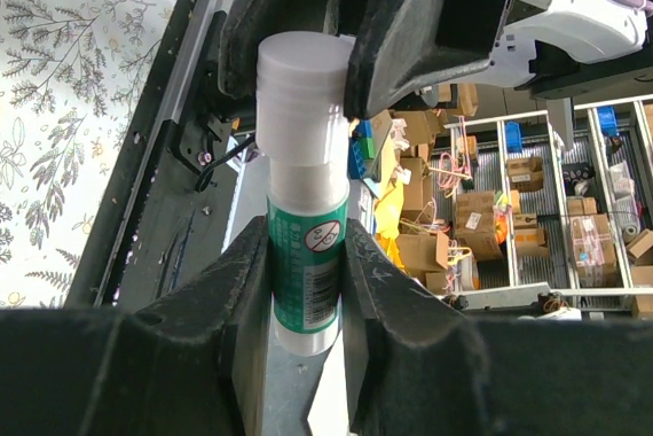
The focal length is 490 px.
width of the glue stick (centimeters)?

1.8 centimetres.

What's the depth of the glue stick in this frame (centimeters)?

8.9 centimetres.

